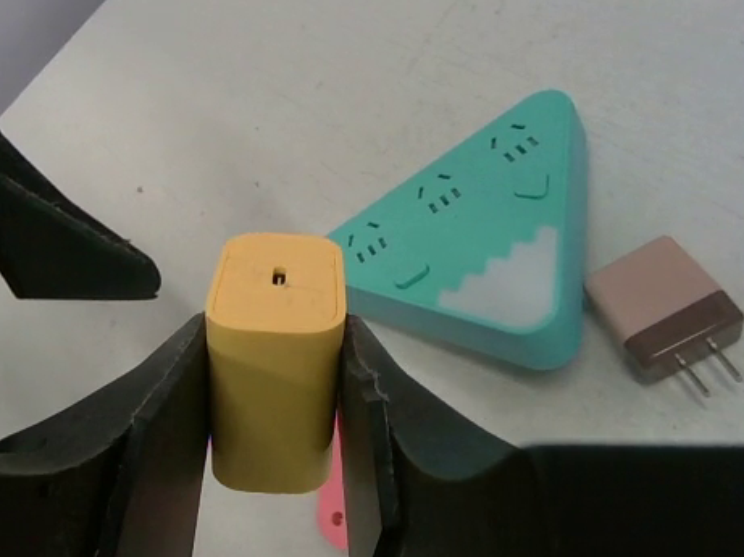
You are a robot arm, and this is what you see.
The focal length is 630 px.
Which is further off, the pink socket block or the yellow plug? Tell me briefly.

The pink socket block is the farther one.

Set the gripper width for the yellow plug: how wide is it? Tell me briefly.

About 2.4 cm across.

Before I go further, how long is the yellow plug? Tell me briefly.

Approximately 5.7 cm.

